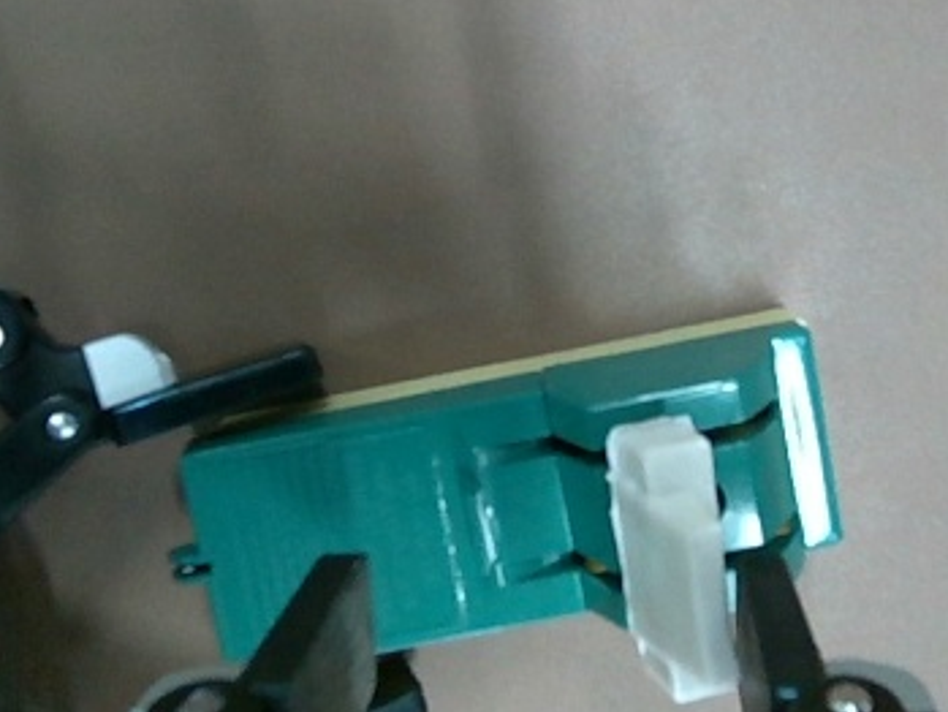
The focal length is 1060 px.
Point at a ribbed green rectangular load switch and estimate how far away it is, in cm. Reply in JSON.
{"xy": [463, 482], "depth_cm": 19.4}
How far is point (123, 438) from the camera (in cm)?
18.9
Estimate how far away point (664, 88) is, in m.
0.221
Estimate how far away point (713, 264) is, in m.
0.225
